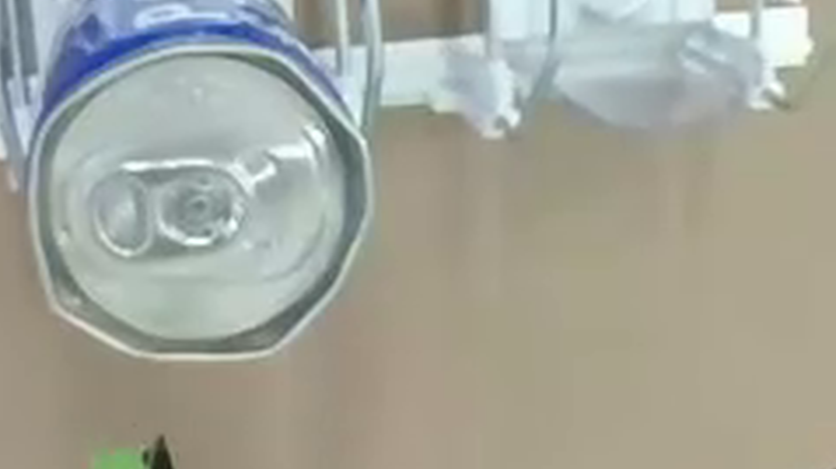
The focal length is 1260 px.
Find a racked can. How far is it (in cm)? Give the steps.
Location: (197, 155)
Edges: (33, 157), (369, 157)
Size in the image = 369 - 33 = 336 px
Real size ≈ 5.0 cm
Distance from the camera = focal length · real size / size in the image = 1260 · 5.0 / 336 = 18.8 cm
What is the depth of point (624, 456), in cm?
38.5
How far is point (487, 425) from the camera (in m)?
0.368
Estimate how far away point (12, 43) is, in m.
0.301
